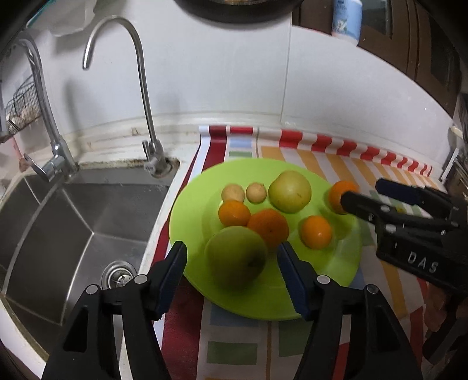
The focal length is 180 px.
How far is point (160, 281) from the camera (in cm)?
7.4
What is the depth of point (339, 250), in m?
0.164
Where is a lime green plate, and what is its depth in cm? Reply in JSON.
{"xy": [345, 263], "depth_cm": 15.0}
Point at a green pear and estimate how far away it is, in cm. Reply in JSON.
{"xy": [235, 257], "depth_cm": 11.8}
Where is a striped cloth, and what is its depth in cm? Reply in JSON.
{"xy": [380, 167], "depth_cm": 32.0}
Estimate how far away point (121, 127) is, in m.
0.328
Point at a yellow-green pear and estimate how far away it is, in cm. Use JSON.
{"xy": [290, 191], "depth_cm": 18.7}
